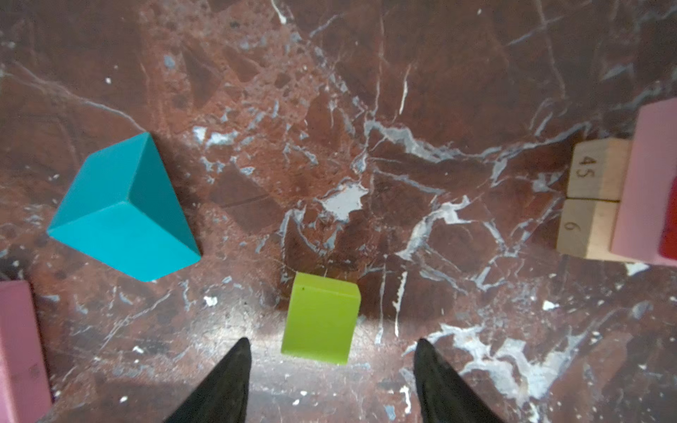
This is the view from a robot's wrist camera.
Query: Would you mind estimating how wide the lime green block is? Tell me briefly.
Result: The lime green block is approximately 1.2 inches in width.
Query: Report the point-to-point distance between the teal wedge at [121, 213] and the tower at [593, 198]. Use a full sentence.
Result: The actual distance between the teal wedge and the tower is close to 7.6 inches.
